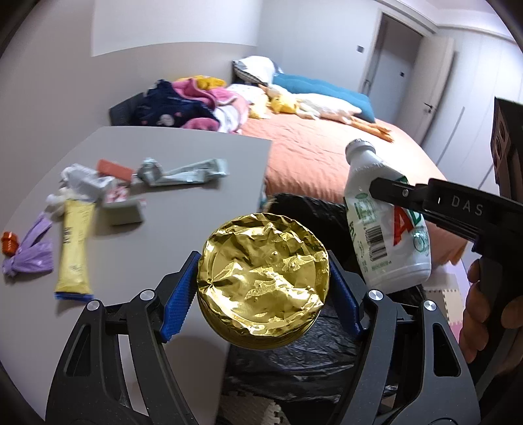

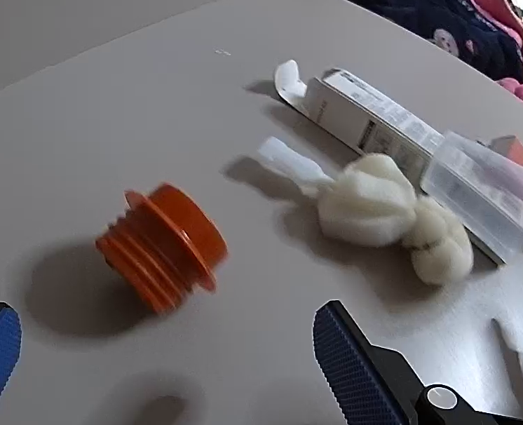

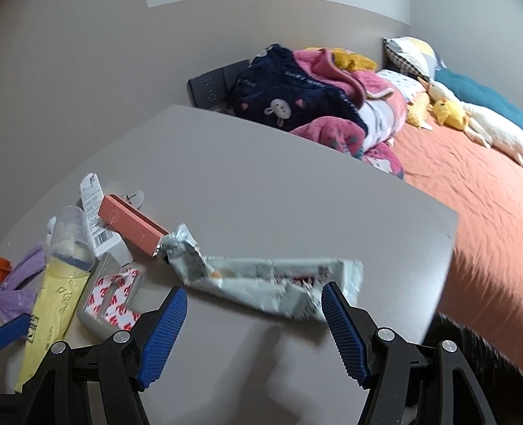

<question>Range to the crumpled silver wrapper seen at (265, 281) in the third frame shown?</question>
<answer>142 millimeters</answer>
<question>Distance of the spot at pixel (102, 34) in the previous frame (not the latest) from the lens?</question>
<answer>253 millimeters</answer>
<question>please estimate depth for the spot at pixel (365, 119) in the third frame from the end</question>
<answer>1536 millimeters</answer>
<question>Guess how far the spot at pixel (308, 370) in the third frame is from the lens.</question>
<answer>113 millimeters</answer>
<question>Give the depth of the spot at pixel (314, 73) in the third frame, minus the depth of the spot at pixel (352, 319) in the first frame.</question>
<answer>343 millimeters</answer>
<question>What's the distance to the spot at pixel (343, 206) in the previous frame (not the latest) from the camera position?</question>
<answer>182 millimeters</answer>
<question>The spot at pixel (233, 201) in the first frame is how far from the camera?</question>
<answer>264 millimeters</answer>
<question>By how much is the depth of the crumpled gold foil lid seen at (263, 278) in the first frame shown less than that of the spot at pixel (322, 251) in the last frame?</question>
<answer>74 millimeters</answer>
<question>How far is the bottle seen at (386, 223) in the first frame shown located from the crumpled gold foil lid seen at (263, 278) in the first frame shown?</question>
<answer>98 millimeters</answer>
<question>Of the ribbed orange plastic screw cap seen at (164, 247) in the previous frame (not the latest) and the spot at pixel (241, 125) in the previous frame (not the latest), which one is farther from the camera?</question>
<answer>The spot at pixel (241, 125) in the previous frame (not the latest)</answer>
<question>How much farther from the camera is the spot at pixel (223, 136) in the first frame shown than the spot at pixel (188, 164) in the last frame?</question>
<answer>132 millimeters</answer>
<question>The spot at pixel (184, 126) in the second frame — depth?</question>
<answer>219 millimeters</answer>
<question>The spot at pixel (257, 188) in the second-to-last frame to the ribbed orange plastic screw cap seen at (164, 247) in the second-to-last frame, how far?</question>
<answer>82 millimeters</answer>
